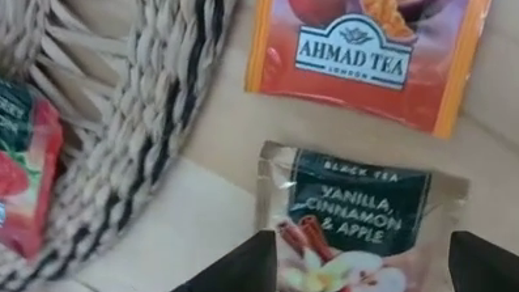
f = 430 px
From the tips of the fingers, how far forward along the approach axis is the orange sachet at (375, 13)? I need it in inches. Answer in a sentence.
Along the tool axis, the orange sachet at (375, 13) sits beyond the tool tip by 1.2 in.
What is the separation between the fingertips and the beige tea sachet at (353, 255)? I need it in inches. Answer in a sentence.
The beige tea sachet at (353, 255) is located 1.3 in from the end effector's fingertips.
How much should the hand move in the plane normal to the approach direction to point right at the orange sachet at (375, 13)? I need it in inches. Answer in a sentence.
Move the gripper 0.1 in to the right and 2.2 in up.
